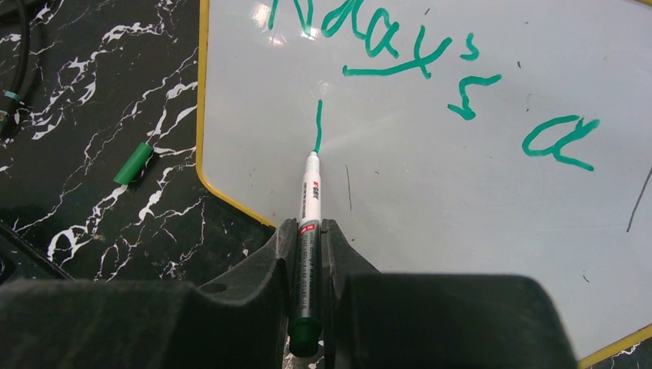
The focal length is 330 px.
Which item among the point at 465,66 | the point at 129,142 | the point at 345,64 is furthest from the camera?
the point at 129,142

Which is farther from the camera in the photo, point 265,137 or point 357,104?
point 265,137

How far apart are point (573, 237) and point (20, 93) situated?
0.477 meters

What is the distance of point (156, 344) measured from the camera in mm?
31

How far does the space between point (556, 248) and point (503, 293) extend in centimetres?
16.8

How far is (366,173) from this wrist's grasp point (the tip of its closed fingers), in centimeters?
6.2

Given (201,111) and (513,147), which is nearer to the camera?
(513,147)

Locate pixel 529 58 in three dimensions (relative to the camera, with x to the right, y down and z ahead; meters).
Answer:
(0.081, -0.052, 0.132)

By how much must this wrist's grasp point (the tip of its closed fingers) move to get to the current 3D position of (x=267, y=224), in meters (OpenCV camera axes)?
(-0.039, 0.011, 0.116)

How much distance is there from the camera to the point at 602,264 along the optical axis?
0.161 metres

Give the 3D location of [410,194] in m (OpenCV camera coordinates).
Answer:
(0.048, 0.004, 0.189)

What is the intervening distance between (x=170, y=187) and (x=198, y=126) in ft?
0.302

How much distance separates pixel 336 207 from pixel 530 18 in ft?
0.465

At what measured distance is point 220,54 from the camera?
195 mm

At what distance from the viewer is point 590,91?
0.129 metres

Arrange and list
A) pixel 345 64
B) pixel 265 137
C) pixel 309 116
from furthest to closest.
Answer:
1. pixel 265 137
2. pixel 309 116
3. pixel 345 64

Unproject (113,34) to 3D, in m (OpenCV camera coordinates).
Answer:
(-0.229, -0.165, 0.354)

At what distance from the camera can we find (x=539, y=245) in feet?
0.560

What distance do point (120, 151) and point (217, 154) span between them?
134 mm

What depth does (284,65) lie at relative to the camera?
182 mm

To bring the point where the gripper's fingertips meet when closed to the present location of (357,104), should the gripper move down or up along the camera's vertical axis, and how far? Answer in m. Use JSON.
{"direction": "up", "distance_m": 0.062}

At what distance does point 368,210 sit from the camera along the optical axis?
0.210 metres

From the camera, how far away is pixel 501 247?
181 mm

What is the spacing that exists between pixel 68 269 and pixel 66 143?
121 mm

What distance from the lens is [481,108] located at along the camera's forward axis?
149 millimetres

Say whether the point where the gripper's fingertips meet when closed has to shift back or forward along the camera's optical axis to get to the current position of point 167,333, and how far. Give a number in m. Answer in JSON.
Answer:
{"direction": "back", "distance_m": 0.116}
